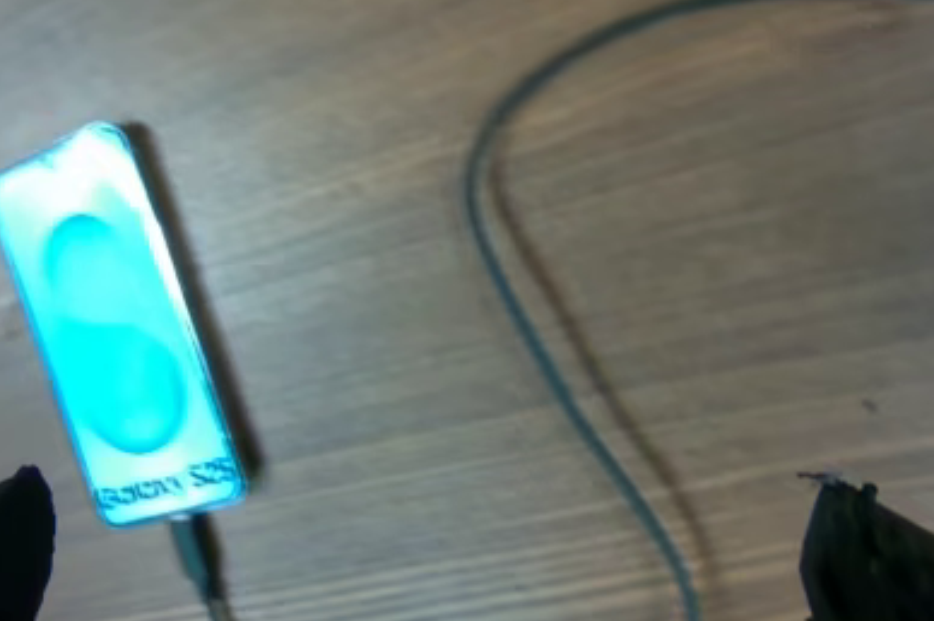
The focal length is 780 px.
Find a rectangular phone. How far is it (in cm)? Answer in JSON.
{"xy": [71, 210], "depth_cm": 29.2}
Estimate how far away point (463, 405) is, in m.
0.266
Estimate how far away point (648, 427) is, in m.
0.250
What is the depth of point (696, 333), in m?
0.244
